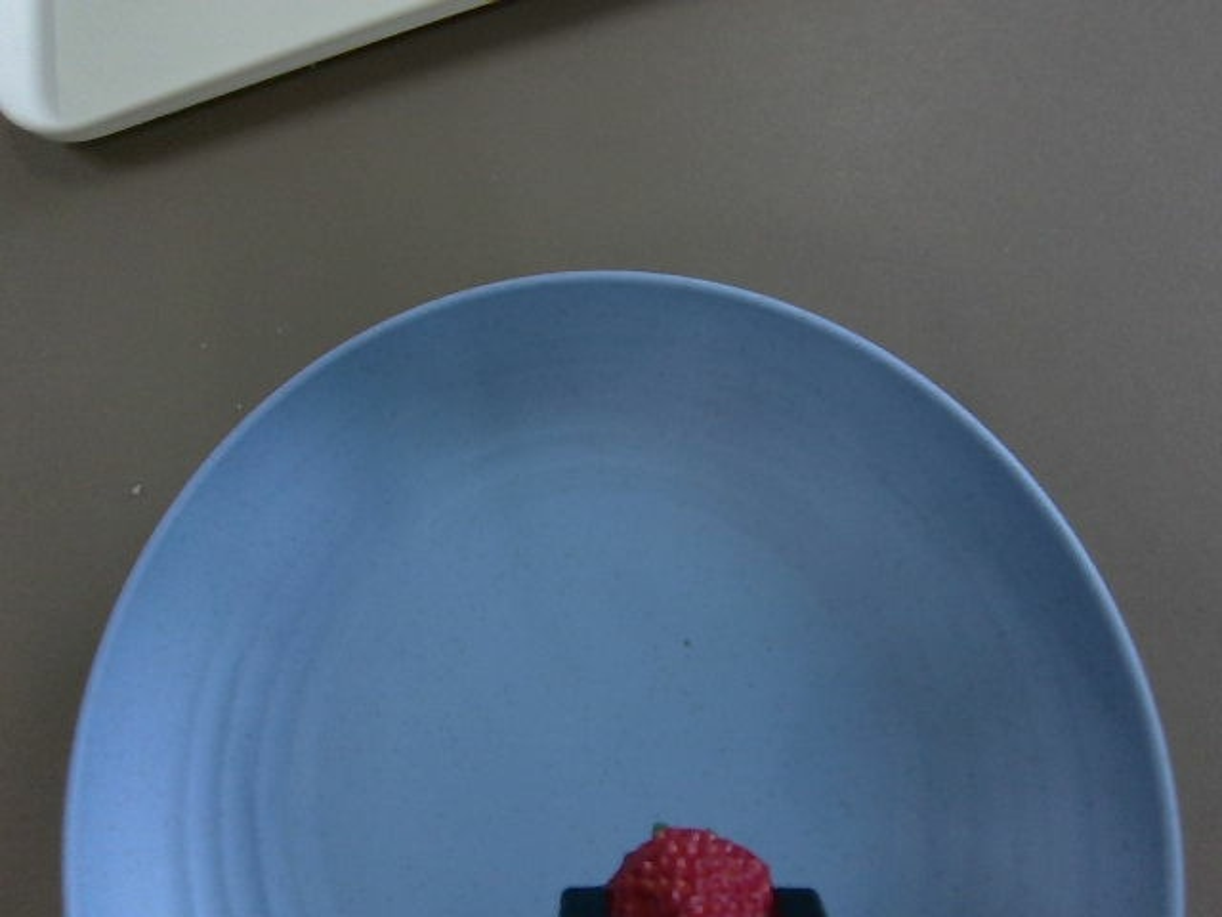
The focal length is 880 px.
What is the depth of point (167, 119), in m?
0.276
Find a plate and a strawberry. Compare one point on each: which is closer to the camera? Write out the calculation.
Plate: pixel (575, 554), depth: about 21.1 cm
Strawberry: pixel (692, 877), depth: about 11.5 cm
Compare the depths: 11.5 < 21.1
Closer to the camera: strawberry
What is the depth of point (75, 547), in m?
0.245
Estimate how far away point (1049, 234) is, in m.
0.214
